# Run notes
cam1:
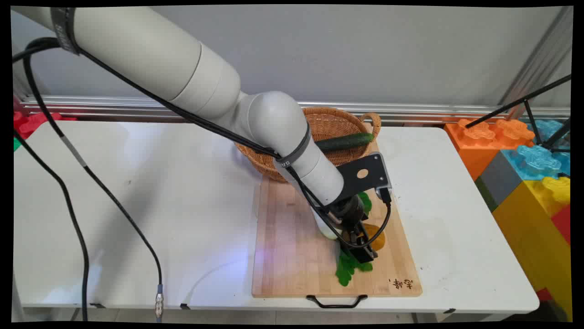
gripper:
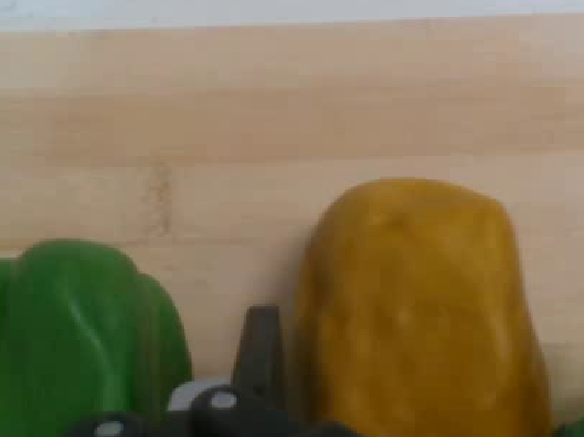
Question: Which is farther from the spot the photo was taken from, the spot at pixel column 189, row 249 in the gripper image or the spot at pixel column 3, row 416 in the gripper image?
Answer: The spot at pixel column 189, row 249 in the gripper image.

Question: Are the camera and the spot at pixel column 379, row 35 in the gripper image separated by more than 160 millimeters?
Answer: Yes.

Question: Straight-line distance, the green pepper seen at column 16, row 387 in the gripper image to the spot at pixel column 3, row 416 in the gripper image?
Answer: 6 millimeters.

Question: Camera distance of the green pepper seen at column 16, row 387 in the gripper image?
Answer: 177 millimeters.

